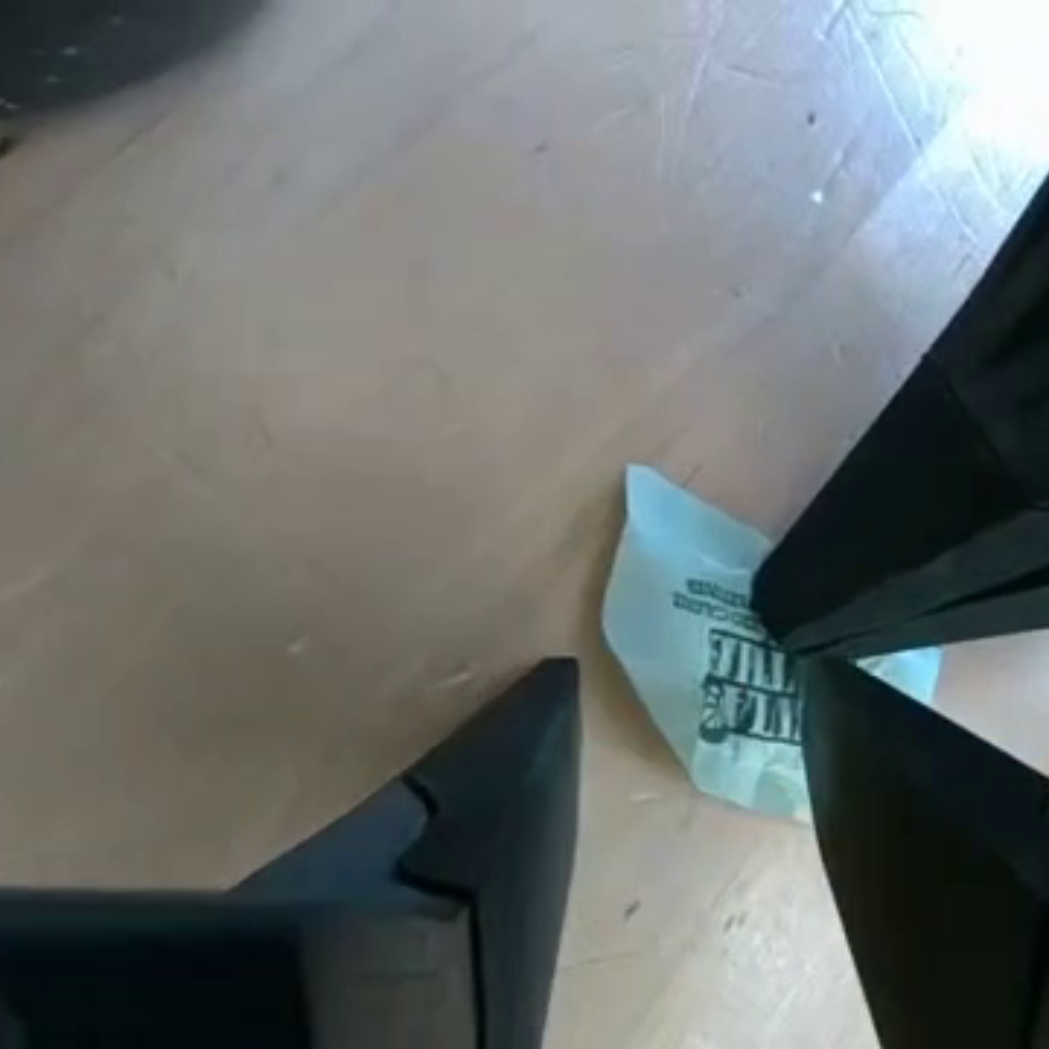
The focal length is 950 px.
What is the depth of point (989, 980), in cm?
6.4
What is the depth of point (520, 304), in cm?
11.4
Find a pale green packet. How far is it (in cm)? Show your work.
Location: (712, 671)
Opposite edges: (664, 478), (732, 800)
Apparent span = sqrt((732 - 664)^2 + (800 - 478)^2) = 329 px
Physical span: about 4.5 cm
Depth = focal length * physical span / apparent span = 950 * 4.5 / 329 = 13.0 cm
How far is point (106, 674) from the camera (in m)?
0.090
